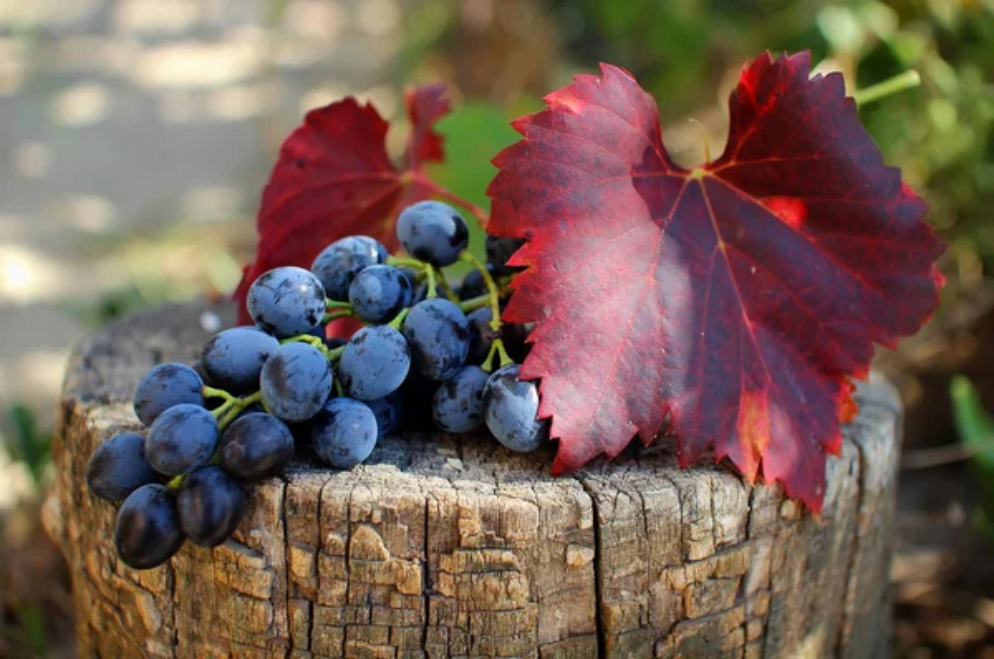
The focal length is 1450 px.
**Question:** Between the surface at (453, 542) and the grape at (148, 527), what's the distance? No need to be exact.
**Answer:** About 7 cm.

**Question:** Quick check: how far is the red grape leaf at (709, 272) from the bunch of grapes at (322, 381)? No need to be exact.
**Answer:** roughly 10 cm

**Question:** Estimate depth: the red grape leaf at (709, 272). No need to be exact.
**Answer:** 37 cm or so.

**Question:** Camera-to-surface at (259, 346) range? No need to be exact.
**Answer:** I'd estimate 36 cm.

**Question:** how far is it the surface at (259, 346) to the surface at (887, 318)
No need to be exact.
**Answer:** 16 cm

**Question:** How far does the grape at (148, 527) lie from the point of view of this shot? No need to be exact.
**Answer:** Depth: 34 cm.

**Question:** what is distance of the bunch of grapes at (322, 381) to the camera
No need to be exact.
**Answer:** Around 34 cm.

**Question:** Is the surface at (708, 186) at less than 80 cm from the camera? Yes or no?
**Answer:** Yes

